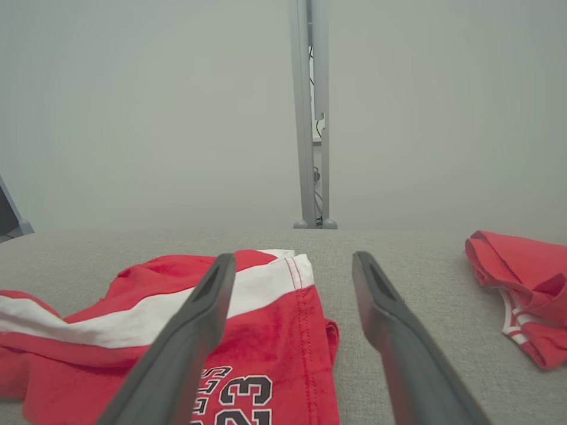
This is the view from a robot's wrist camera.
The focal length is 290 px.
Is the surface at <442, 221> nearer than 0.51 metres to the camera or not?
No
the surface at <483, 336> or the surface at <245, 175> nearer to camera
surface at <483, 336>
distance camera the surface at <211, 243>
Report lengths in m. Leave out the unit.
0.442
What is the depth value of the surface at <462, 270>? Report lengths in m. Leave out the unit.
0.304
What distance is the surface at <216, 368> from the camera at? Report lengths in m. Leave out the unit.
0.183
